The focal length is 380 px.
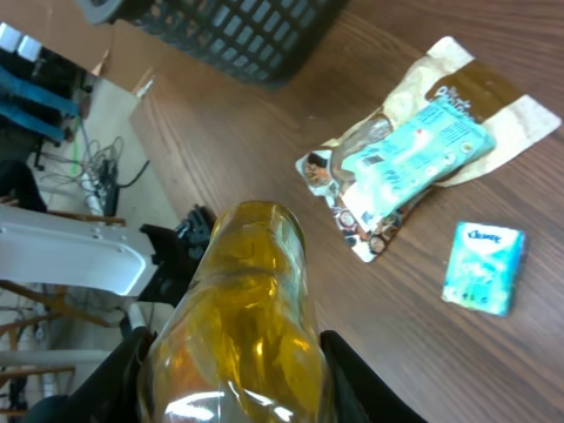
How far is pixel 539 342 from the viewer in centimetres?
33.4

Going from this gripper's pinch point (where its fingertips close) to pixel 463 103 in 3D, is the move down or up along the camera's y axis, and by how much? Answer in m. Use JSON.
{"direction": "up", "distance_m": 0.144}

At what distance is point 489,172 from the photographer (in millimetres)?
389

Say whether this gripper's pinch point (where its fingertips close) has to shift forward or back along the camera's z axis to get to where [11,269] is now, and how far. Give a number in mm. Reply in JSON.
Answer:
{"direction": "forward", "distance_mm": 226}

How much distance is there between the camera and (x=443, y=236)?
0.400 meters

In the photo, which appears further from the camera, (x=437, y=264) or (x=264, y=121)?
(x=264, y=121)

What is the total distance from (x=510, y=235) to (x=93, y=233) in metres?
0.388

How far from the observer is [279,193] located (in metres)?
0.544

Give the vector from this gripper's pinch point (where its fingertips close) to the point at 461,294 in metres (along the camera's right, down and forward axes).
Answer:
(0.167, 0.039, 0.258)

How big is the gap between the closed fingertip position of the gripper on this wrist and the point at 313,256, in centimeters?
39.3

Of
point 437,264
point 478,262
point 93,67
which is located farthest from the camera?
point 93,67

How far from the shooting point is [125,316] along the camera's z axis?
194.6 cm

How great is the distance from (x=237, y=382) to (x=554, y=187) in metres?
0.379

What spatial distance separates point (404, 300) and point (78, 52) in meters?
0.770

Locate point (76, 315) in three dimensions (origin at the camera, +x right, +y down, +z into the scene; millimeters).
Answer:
(-1143, 580, 2021)

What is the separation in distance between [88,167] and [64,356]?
148.6cm

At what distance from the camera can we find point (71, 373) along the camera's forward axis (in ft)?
6.375

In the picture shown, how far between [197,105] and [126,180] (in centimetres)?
187.8

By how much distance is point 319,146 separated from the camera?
20.56 inches

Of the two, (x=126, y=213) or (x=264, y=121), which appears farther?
(x=126, y=213)

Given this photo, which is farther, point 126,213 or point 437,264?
point 126,213

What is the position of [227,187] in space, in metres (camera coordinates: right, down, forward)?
(-0.090, -0.039, 0.613)

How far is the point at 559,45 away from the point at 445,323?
28.5 cm

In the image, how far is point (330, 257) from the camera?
46.9 centimetres

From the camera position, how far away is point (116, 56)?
79.3cm

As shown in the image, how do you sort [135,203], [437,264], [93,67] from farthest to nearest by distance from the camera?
[135,203] > [93,67] > [437,264]

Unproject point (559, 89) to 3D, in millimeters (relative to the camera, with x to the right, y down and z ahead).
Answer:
(254, -112, 371)
